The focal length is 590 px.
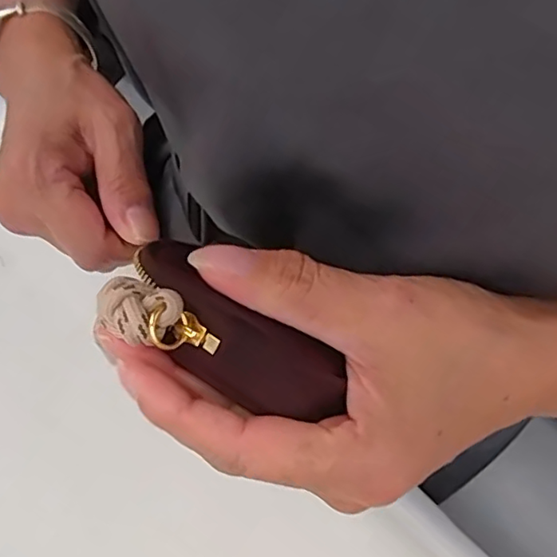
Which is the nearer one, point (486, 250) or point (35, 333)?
point (486, 250)

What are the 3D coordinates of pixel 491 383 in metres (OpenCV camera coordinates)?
(0.061, 0.032, 0.177)

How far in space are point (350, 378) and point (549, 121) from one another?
0.079 m

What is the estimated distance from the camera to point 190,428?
0.504 feet

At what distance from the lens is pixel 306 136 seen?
0.556 ft

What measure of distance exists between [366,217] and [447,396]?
57 millimetres

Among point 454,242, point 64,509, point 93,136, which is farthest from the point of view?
point 64,509

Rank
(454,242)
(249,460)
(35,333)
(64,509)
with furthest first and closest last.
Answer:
(35,333) > (64,509) > (454,242) > (249,460)

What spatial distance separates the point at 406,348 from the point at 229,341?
0.164 feet

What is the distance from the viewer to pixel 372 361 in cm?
16.8

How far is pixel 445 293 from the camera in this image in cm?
17.8

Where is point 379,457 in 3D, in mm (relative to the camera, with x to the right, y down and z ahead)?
(27, 50, 160)

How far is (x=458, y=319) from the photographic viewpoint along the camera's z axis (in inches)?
6.88

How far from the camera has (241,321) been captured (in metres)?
0.171

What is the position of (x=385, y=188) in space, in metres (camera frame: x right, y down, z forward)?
(0.029, -0.023, 0.171)

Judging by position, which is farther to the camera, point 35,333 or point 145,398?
point 35,333

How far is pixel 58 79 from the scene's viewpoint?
25.4 cm

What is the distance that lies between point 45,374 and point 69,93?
203 millimetres

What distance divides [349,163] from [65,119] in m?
0.133

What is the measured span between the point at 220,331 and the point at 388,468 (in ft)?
0.197

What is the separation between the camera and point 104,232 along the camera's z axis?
236 mm

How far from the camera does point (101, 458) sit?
1.132 feet
